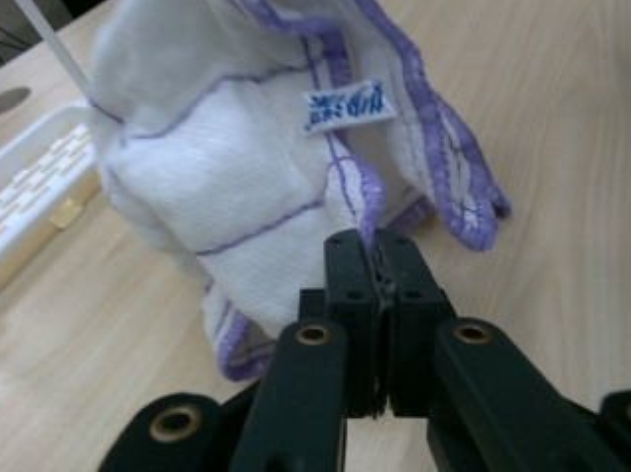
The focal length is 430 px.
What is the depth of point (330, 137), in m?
0.136
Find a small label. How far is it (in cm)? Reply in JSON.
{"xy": [350, 106], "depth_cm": 13.4}
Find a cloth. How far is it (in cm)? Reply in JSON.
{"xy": [233, 189], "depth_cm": 12.7}
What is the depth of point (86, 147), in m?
0.274
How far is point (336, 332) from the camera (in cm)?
7.2
